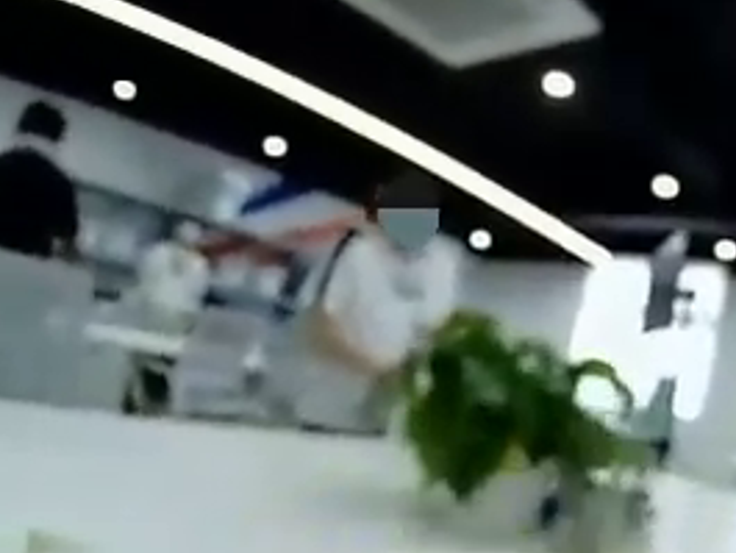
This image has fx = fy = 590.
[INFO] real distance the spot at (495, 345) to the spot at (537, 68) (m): 3.02
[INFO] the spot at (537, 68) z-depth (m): 3.36
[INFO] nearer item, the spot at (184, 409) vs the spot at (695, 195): spot at (184, 409)
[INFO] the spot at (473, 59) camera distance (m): 2.87
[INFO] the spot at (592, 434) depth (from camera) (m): 0.70
